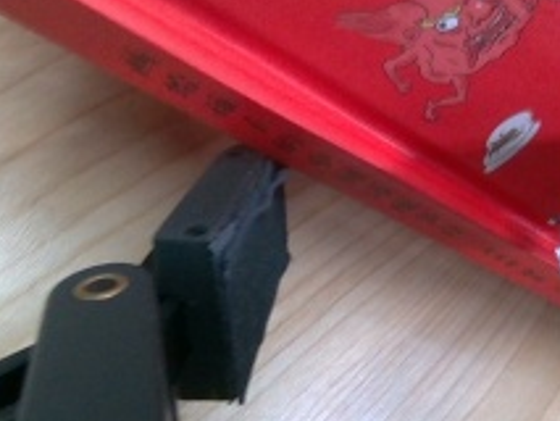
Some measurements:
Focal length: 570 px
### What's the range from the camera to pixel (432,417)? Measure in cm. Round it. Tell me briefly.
Roughly 14 cm.

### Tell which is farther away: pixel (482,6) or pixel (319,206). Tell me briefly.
Pixel (319,206), it's more distant.

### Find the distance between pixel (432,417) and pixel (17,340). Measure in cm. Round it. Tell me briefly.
The distance is about 9 cm.

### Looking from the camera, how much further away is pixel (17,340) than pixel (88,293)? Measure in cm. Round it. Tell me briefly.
Pixel (17,340) is farther by 3 cm.

